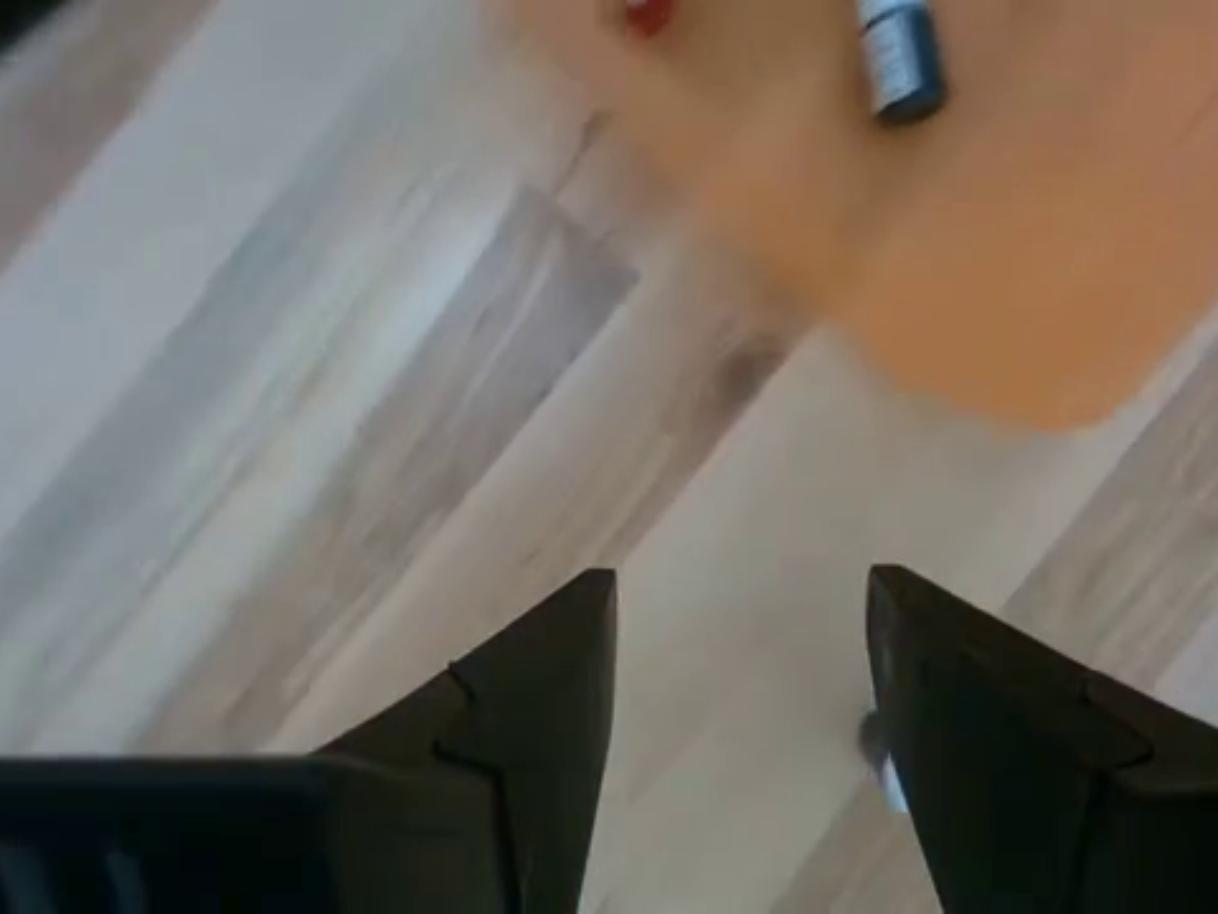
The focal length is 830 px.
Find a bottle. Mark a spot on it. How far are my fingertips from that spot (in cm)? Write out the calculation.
Where the fingertips would meet: at (749, 609), depth ≈ 11.0 cm
Bottle: at (897, 64), depth ≈ 20.1 cm
Forward = object depth − fingertip depth = 20.1 − 11.0 = 9.1 cm
Right of the fingertips ≈ 4.5 cm
Down from the fingertips ≈ -11.8 cm
Straight-line distance = √(forward² + right² + down²) = √(9.1² + 4.5² + (-11.8)²) = 15.6 cm
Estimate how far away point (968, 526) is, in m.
0.221
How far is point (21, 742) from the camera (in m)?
0.218
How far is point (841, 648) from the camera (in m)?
0.222
